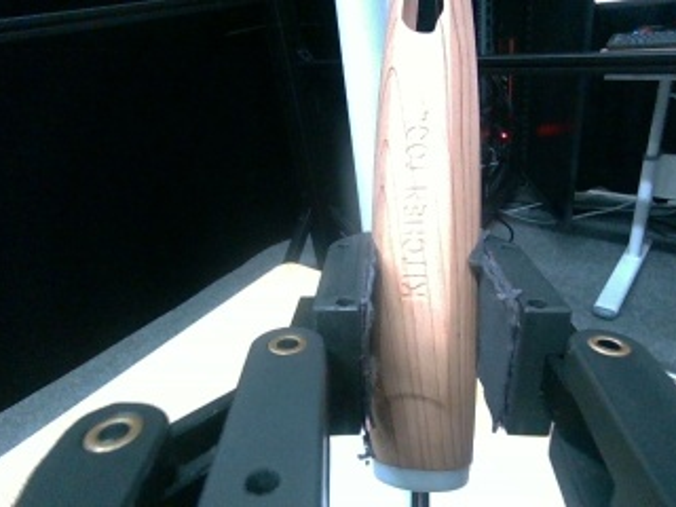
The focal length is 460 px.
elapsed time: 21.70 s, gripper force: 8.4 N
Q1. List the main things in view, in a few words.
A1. Utensil handle, gripper jaws, pale tabletop, white desk leg, keyboard, carpet

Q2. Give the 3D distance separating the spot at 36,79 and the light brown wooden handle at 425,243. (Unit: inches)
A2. 48 inches

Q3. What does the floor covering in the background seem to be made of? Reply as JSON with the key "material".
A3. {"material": "carpet"}

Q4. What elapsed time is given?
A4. The elapsed time given is 21.70 s.

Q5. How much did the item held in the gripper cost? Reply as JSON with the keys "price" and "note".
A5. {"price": null, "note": "can't tell from the photo"}

